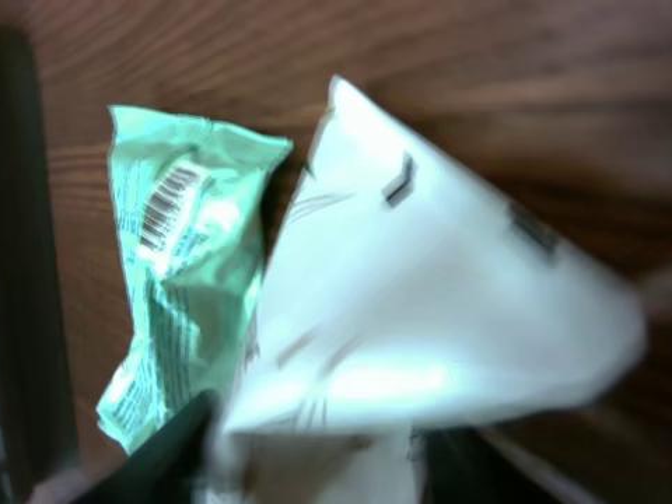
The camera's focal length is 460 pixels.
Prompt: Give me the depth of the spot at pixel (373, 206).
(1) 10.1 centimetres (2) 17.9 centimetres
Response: 1

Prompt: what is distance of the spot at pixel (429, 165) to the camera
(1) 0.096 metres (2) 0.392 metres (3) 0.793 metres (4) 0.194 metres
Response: 1

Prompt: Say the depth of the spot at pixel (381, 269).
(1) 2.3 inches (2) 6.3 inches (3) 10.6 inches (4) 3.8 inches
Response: 4

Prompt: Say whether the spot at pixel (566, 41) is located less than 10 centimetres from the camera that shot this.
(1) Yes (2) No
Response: 1

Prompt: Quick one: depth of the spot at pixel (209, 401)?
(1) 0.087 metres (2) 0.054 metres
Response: 1

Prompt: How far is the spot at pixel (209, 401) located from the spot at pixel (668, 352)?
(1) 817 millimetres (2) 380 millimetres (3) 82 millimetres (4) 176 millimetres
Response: 3

